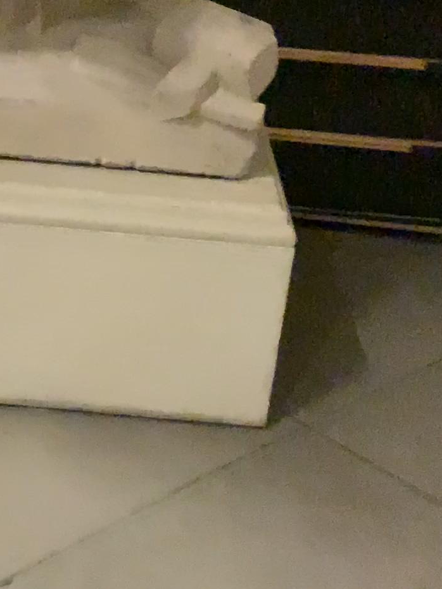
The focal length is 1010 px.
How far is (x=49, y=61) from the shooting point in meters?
2.03

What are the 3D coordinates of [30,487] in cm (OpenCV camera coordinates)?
(-36, 37, 189)

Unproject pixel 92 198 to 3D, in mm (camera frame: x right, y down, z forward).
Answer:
(-252, -188, 1959)

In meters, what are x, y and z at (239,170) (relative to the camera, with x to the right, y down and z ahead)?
(0.04, -0.25, 2.06)

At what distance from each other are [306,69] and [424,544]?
179cm

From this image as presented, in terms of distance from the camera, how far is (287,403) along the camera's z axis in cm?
228

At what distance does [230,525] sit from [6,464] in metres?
0.45

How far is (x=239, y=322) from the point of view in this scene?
2.07 meters

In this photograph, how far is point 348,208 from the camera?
3.37 meters

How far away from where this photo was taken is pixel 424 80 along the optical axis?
334cm

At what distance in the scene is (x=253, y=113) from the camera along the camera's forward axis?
2.08m

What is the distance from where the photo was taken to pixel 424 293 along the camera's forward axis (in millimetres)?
2934

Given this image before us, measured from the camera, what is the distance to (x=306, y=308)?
2.74 metres

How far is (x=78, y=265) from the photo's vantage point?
6.55ft
